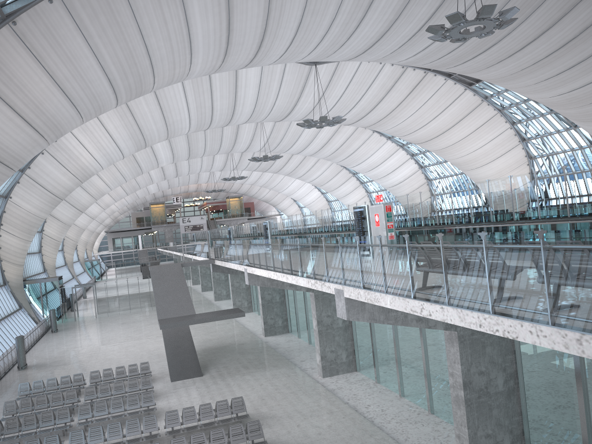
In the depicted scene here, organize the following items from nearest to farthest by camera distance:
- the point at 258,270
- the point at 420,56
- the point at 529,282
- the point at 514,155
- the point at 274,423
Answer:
the point at 529,282
the point at 274,423
the point at 258,270
the point at 420,56
the point at 514,155

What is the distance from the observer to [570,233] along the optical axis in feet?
17.2

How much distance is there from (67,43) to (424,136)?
38.9 m

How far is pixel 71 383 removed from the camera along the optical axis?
22.8m

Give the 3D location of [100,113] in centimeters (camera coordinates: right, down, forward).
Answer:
(-1059, -587, 2774)

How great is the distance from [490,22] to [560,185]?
11796 mm

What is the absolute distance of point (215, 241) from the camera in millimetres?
27933

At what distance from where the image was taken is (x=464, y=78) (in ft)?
147

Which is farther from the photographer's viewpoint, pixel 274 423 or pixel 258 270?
pixel 258 270

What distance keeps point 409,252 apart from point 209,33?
800 inches

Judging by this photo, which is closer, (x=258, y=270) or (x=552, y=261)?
(x=552, y=261)

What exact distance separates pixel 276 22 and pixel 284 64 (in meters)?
14.8

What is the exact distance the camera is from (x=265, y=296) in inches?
1226

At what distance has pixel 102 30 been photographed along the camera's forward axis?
2176 cm

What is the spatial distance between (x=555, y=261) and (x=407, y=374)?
13.3 m

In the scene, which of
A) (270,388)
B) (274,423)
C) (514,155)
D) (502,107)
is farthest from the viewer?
(514,155)

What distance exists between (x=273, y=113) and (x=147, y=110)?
12.2 m

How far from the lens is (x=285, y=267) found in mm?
15365

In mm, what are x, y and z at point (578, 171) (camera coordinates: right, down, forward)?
(6907, -1220, 12512)

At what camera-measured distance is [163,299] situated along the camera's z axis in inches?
963

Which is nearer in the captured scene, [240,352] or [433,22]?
[240,352]

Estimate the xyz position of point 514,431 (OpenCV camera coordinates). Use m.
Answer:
(5.30, 5.07, 12.41)

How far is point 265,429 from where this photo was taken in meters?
16.4
